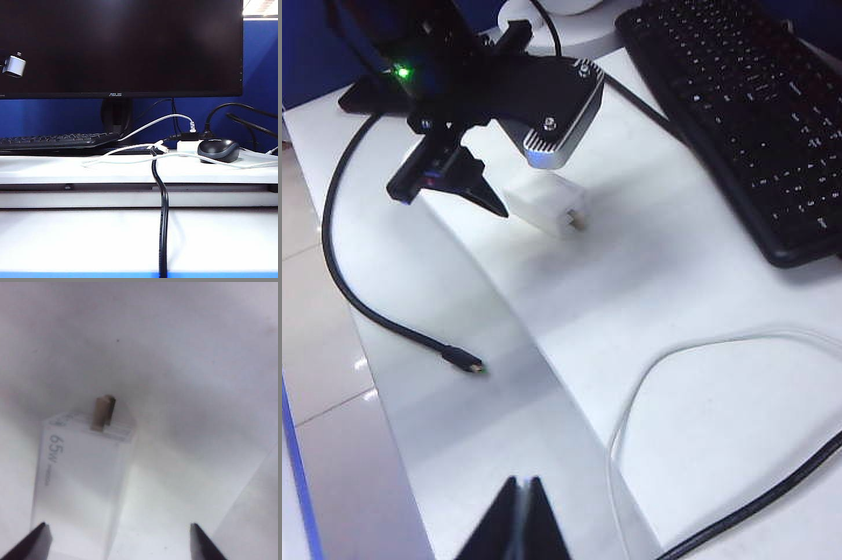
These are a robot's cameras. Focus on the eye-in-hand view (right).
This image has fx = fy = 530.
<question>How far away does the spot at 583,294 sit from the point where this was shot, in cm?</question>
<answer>I'd estimate 44.0 cm.</answer>
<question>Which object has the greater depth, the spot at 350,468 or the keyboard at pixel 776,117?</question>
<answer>The spot at 350,468 lies farther out.</answer>
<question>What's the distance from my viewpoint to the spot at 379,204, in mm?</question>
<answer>It's about 624 mm away.</answer>
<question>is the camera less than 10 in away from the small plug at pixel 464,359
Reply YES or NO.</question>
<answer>NO</answer>
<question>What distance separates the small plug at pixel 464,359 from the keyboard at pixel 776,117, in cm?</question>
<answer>Straight line: 35.3 cm.</answer>
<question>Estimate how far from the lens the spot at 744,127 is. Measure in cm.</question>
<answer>Around 48.1 cm.</answer>
